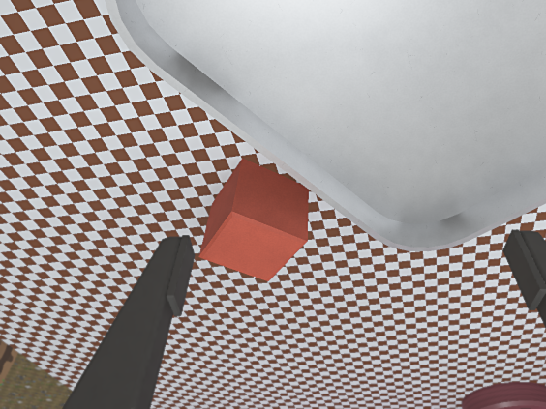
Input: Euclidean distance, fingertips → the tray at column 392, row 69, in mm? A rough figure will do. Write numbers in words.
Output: Eighty-five millimetres
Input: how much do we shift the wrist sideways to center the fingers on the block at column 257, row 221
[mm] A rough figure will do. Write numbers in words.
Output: Left: thirty-seven millimetres
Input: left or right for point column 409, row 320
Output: Right
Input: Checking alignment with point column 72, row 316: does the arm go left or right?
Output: Left
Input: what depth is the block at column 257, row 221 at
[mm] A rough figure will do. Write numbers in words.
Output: Two hundred five millimetres
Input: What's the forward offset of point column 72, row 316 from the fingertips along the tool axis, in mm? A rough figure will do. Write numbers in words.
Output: Ninety-three millimetres
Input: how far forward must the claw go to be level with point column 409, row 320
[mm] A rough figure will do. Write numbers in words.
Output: Eighty-five millimetres
